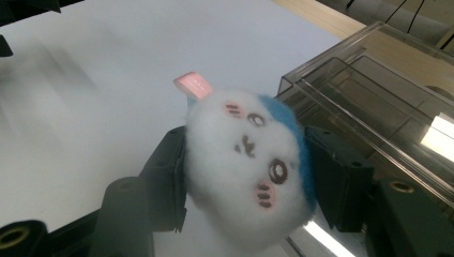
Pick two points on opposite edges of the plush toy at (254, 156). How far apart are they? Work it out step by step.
Actual size ≈ 4.5 cm
Endpoints: (186, 166), (305, 150)
Size in the image = √((305 − 186)² + (166 − 150)²) = 120 px
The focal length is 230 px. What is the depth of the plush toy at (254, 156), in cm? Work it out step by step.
Distance from the camera = focal length × actual size / size in the image = 230 × 4.5 / 120 = 8.6 cm
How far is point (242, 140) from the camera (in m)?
0.084
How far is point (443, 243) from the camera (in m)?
0.047
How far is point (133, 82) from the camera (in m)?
0.324
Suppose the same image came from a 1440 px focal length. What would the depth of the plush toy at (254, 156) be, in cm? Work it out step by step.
Distance from the camera = focal length × actual size / size in the image = 1440 × 4.5 / 120 = 54.0 cm
